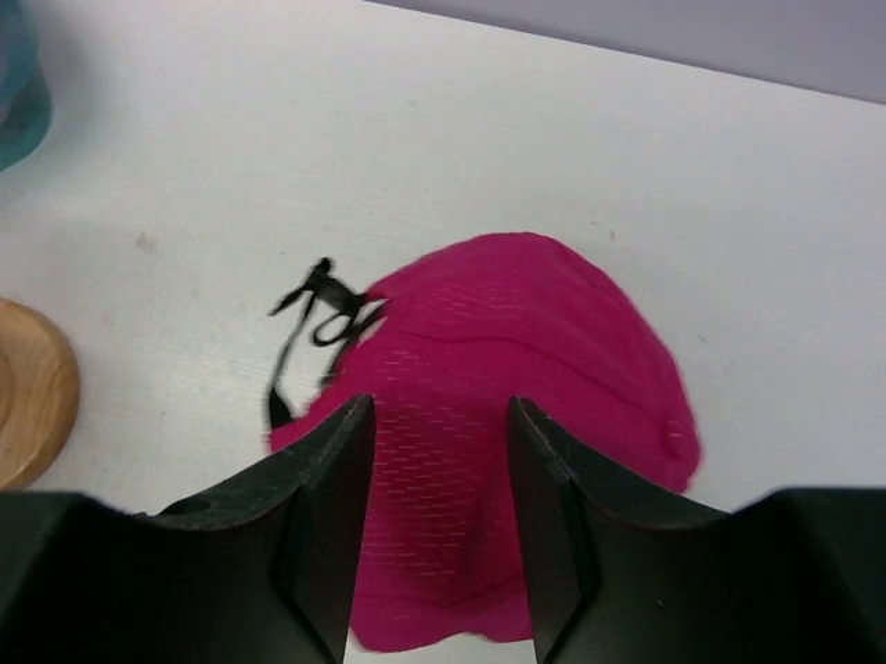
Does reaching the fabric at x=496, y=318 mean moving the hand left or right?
right

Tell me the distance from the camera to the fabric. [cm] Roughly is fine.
18

